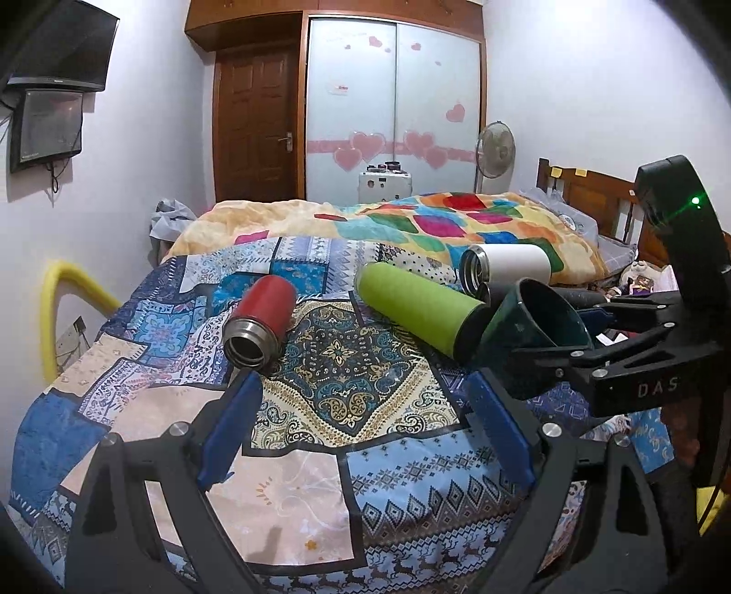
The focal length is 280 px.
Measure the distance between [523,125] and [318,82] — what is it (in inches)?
61.35

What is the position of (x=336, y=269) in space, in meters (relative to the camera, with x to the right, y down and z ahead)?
(-0.062, -0.051, 0.575)

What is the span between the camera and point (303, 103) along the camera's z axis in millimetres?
1694

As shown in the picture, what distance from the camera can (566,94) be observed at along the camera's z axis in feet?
3.404

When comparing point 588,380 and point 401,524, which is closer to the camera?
point 588,380

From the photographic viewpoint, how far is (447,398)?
22.6 cm

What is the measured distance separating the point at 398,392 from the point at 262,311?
0.150m

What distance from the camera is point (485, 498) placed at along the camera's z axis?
137 mm

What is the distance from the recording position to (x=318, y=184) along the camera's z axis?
2060 mm

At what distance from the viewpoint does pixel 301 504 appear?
5.40 inches

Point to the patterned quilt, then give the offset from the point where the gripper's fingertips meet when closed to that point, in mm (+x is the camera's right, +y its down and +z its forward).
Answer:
(346, 365), offset (-19, 36, 143)

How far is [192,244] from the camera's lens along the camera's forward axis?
631mm

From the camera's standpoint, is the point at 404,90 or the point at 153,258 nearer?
the point at 153,258

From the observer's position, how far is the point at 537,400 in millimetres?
210

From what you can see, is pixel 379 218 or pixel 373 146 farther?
pixel 373 146

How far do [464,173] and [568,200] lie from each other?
42.66 inches

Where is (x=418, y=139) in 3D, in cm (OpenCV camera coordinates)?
(41.5, -124.8, 199.3)

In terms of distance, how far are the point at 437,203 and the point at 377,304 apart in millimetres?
931
